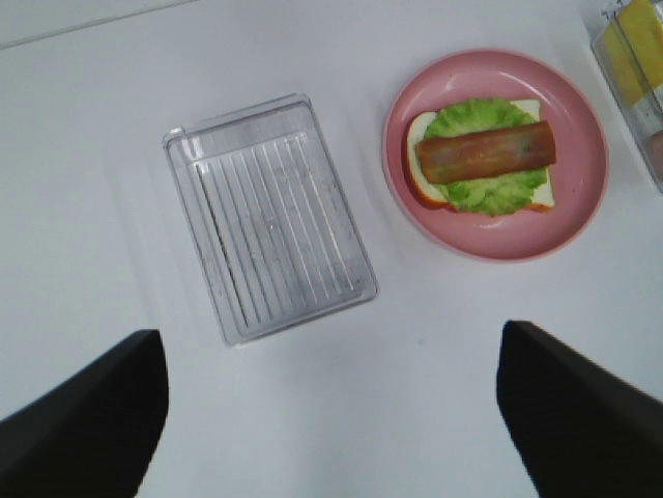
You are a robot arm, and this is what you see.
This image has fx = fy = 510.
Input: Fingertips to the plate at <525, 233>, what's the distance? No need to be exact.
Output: 0.40 meters
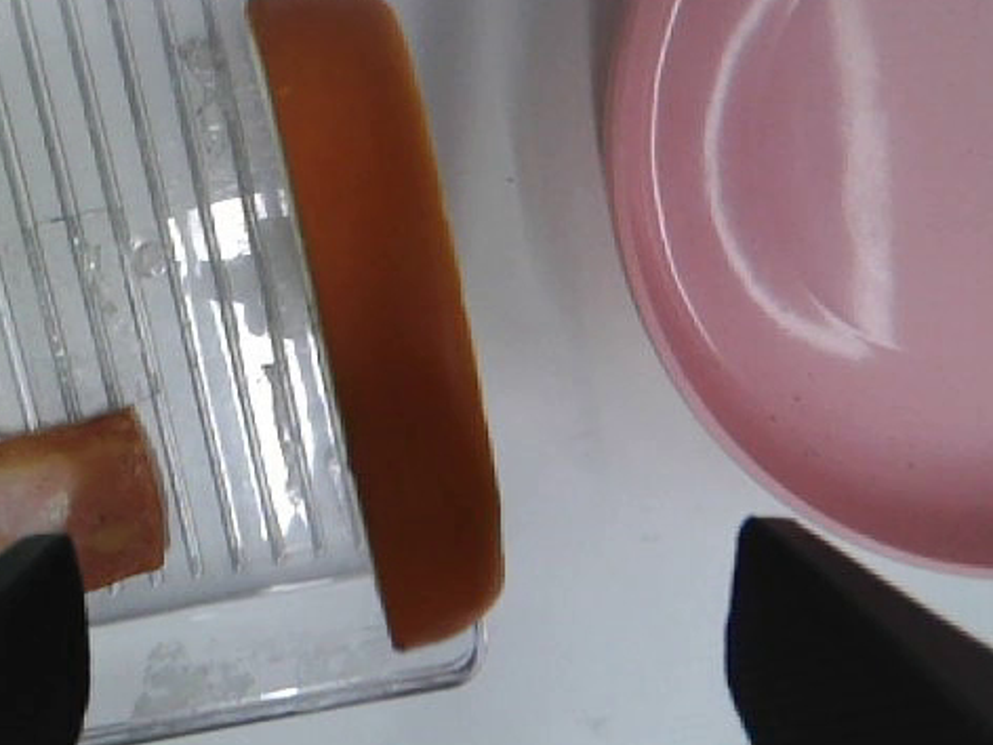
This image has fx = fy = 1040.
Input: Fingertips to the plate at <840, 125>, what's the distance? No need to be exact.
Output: 0.19 meters
